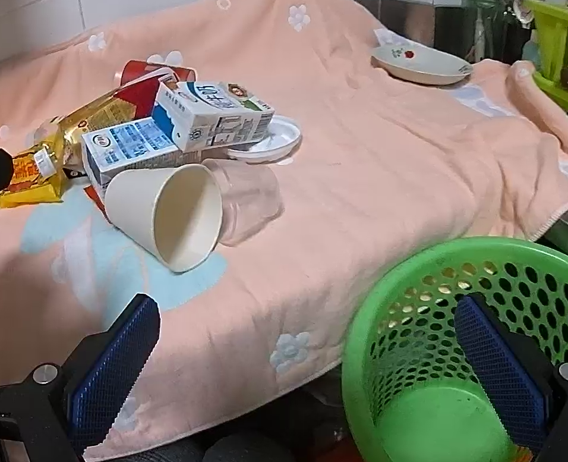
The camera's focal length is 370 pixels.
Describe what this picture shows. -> Two dark gripper fingers reach over a cloth-covered surface holding cups, small boxes and packets, with a plate further back and a green plastic basket at the lower right.
What depth does the camera see the spot at pixel 426,405 at (cm)? Leave out the unit. -> 42.3
In terms of distance from the camera, does the spot at pixel 185,72 exceed the spot at pixel 293,315? (Y/N) -> Y
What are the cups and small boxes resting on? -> They are on a peach-coloured cloth with a flower pattern.
How far away does the spot at pixel 406,458 sit from the point where this was shot (cm)? Leave out the unit. -> 37.5
Could you estimate how far the green basket near 424,295 is from the camera (cm)? Leave out the unit. -> 33.3
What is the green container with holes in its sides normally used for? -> Holding or carrying things
